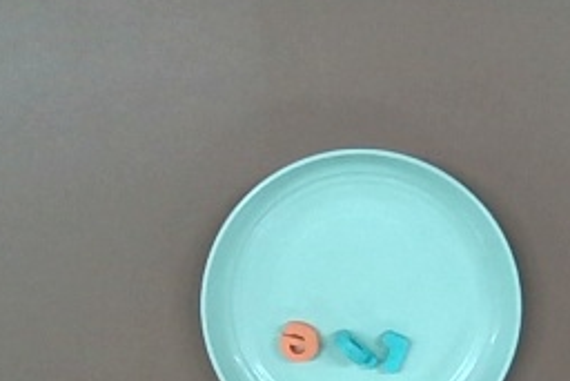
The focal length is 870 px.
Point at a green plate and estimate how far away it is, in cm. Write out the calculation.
Position in the image: (357, 237)
Endpoints: (201, 307), (522, 307)
Apparent span = 522 - 201 = 321 px
Actual span ≈ 19.9 cm
Distance from the camera = focal length × actual span / apparent span = 870 × 19.9 / 321 = 53.9 cm
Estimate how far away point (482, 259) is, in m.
0.538
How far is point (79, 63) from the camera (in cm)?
53.8
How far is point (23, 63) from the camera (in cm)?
53.8
